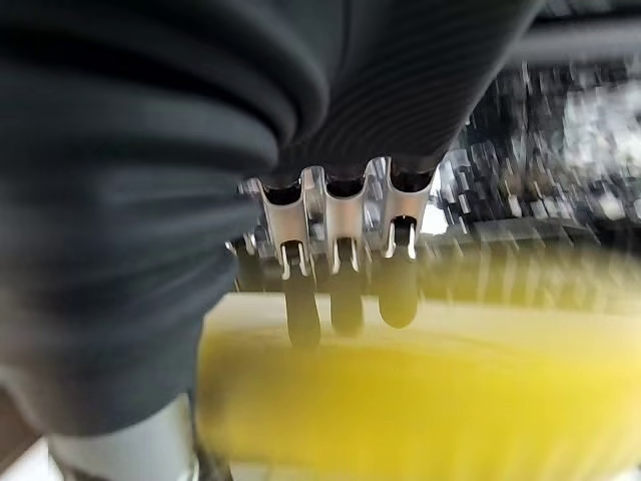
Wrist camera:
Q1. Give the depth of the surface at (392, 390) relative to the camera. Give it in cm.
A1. I'd estimate 9.8 centimeters.

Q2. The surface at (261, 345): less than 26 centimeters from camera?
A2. Yes

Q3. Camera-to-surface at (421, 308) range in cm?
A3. Around 13.5 centimeters.

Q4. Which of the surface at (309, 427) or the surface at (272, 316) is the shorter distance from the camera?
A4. Closer: the surface at (309, 427)

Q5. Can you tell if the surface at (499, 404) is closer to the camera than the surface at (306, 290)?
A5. Yes

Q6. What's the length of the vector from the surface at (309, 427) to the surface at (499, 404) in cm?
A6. About 5.6 centimeters.

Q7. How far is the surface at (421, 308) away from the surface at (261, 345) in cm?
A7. Estimated: 7.1 centimeters.

